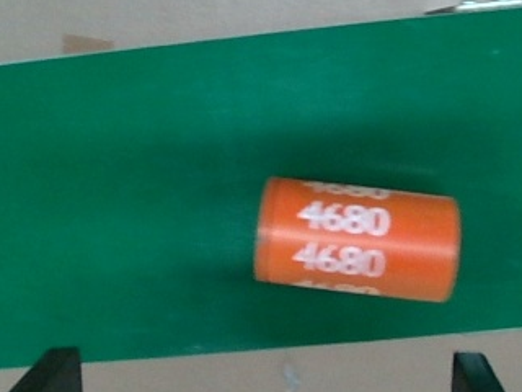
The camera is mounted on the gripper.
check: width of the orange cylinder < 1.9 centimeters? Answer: no
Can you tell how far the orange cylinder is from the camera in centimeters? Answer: 24.8 centimeters
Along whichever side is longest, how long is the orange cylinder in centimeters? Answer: 8.0 centimeters
